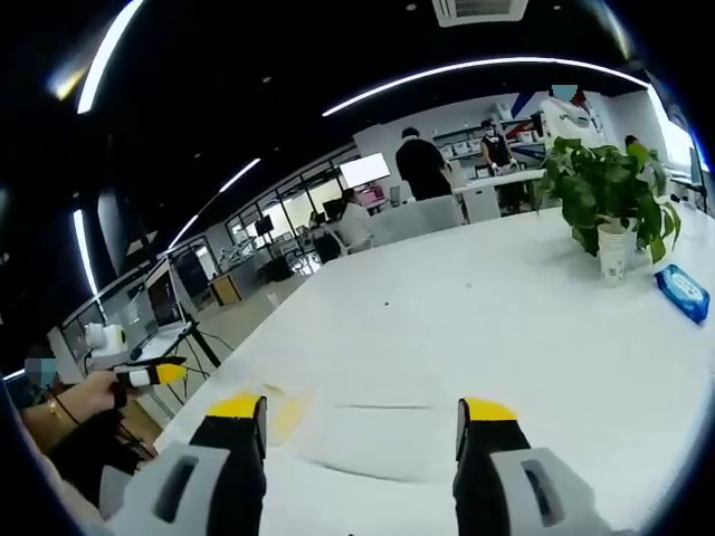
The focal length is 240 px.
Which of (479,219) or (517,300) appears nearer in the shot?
(517,300)

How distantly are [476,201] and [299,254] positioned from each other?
383.2 centimetres

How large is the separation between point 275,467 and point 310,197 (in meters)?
5.427

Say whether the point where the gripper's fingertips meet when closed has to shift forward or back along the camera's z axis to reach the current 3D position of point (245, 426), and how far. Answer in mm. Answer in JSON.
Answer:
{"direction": "back", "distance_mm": 54}

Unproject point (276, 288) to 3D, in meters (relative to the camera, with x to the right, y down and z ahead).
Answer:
(-1.492, 0.032, 4.132)

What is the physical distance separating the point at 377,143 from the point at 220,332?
4.594 m

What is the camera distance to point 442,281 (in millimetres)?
587

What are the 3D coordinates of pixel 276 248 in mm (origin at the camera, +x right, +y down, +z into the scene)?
(-1837, -865, 5038)

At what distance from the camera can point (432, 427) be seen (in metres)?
0.247

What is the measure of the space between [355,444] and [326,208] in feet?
16.039

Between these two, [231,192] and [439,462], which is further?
[231,192]

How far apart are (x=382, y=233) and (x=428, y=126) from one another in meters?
4.132

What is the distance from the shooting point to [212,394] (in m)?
0.479

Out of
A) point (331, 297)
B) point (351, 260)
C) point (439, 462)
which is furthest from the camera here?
point (351, 260)

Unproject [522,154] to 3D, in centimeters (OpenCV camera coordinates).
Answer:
(320.9, -259.4, 323.8)

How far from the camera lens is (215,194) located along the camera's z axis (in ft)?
13.187

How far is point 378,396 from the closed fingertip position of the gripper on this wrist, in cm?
23.3

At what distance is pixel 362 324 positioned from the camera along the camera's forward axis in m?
0.550

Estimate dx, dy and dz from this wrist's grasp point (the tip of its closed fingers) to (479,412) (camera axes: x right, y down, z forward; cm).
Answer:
(4.0, -0.3, -4.8)

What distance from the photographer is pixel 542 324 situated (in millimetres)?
304

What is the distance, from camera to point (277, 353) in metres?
0.567

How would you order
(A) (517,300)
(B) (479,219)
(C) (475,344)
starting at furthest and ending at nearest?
(B) (479,219)
(A) (517,300)
(C) (475,344)

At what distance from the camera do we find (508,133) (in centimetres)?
318.7

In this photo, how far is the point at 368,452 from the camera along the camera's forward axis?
24.4cm

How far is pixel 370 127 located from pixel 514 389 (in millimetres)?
5305

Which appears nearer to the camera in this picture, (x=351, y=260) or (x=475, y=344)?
(x=475, y=344)

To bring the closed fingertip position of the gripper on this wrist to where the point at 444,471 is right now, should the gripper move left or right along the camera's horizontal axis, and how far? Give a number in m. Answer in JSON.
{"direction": "right", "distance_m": 0.081}
